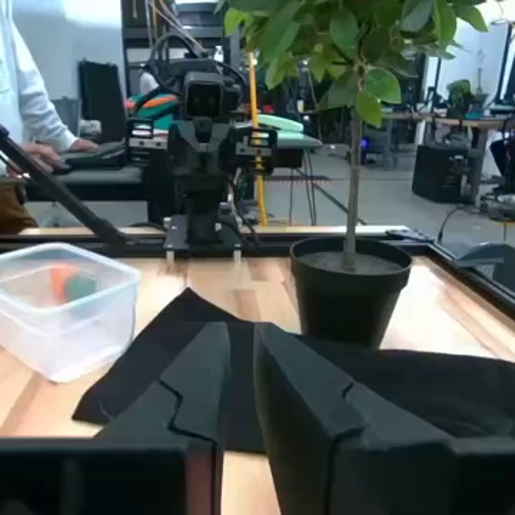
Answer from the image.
How far must the arm move sideways so the gripper is aligned with the black cloth at pixel (478, 395)?
[1] left 22 centimeters [2] right 22 centimeters
2
How far is the black cloth at pixel (478, 395) beyond where the jaws currently end, along the gripper axis?
[1] 22 centimeters [2] 13 centimeters [3] 7 centimeters
1
